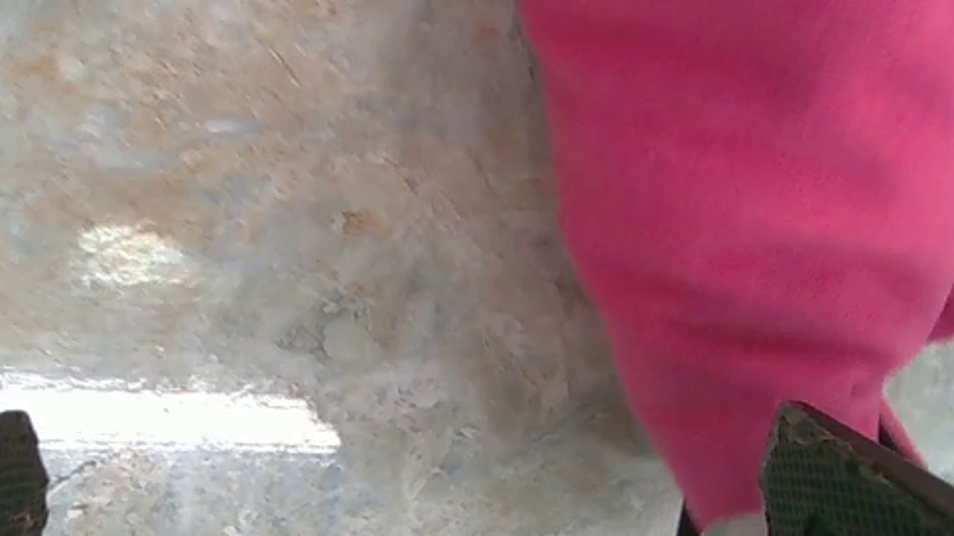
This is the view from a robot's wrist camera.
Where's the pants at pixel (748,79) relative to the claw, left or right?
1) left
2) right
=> 2
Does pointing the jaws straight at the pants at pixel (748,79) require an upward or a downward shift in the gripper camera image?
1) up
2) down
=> 1
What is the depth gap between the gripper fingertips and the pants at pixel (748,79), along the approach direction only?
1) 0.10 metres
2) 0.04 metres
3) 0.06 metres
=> 3
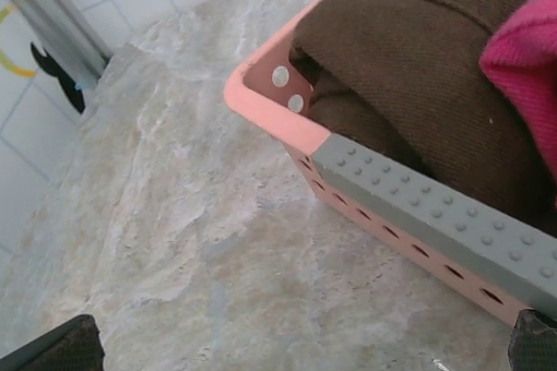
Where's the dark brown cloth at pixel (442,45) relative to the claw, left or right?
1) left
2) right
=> 2
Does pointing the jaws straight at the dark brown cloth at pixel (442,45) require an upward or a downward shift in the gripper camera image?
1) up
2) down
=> 1
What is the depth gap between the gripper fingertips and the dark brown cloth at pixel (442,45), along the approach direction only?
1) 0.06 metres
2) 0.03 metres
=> 1
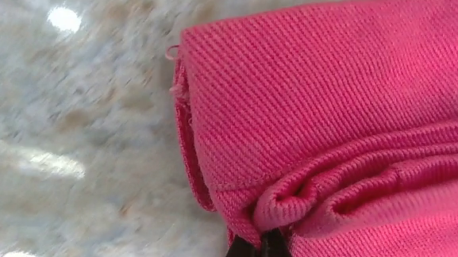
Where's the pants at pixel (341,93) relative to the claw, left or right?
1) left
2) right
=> 2
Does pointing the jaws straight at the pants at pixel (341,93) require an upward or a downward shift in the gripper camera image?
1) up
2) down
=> 1
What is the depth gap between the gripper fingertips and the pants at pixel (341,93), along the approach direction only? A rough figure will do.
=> 0.02 metres
